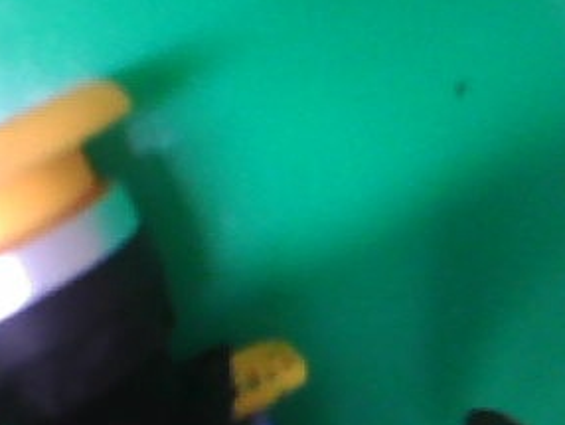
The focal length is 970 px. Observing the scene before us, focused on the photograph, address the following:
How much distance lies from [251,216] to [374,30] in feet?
0.097

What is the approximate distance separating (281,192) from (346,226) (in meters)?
0.010

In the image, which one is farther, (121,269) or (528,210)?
(528,210)

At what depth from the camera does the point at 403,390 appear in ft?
0.454

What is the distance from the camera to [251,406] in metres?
0.114

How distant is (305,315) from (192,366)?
0.83 inches

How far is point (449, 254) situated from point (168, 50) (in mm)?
47

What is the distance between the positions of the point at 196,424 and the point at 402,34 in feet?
0.191

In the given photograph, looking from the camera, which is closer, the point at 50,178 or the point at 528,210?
the point at 50,178

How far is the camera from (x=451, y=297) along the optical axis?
138mm

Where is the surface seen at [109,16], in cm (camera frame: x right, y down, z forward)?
(-2.3, -2.6, 12.7)

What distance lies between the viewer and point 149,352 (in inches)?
4.48

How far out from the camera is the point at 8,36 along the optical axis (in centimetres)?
12.5

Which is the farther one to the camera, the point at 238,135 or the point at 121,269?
the point at 238,135

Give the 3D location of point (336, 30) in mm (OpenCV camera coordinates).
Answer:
(7, -24, 131)

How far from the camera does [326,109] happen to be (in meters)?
0.132

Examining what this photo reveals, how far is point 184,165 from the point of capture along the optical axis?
0.131 meters

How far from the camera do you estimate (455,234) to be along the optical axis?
0.136 metres

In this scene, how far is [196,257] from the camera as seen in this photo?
0.435ft

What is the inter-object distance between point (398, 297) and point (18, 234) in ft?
0.185

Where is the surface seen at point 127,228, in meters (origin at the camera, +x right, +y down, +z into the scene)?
(-0.018, 0.002, 0.113)
